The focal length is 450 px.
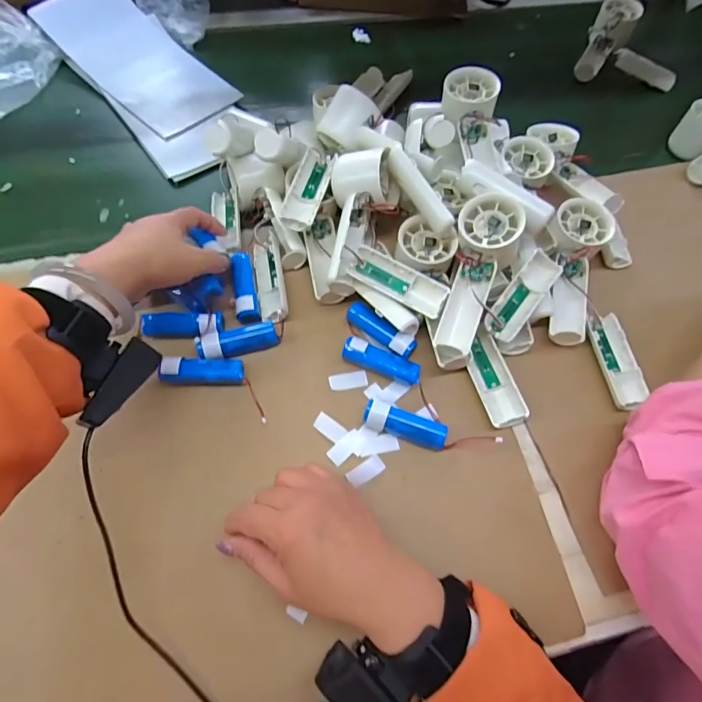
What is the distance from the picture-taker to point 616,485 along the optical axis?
0.33 metres

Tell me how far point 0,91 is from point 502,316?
0.67m

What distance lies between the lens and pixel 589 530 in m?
0.36

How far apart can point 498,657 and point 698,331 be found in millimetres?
341

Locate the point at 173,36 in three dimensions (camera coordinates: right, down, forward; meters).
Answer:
(-0.258, -0.456, 0.651)

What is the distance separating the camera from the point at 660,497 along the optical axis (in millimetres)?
298

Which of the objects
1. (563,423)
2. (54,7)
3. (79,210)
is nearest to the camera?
(563,423)

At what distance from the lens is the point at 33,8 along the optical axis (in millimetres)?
622

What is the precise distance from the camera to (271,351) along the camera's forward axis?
433 millimetres

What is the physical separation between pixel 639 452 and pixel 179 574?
1.170ft

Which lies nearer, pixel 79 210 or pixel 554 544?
pixel 554 544

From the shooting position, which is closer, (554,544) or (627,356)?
(554,544)

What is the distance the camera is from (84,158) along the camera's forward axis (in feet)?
1.81

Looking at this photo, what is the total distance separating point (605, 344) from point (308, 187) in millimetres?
331

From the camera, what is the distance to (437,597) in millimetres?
291

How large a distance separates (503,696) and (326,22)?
2.745 ft

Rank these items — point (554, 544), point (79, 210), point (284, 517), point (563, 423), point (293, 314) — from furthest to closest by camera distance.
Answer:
point (79, 210) → point (293, 314) → point (563, 423) → point (554, 544) → point (284, 517)

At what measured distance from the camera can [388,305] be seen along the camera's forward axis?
0.41 meters

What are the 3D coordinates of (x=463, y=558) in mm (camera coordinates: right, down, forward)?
(96, 178, 384)

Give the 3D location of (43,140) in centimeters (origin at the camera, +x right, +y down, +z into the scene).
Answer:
(-38.7, -26.5, 56.4)

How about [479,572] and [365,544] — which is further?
[479,572]

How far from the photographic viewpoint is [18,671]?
0.34 m

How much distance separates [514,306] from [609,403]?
12.3 cm
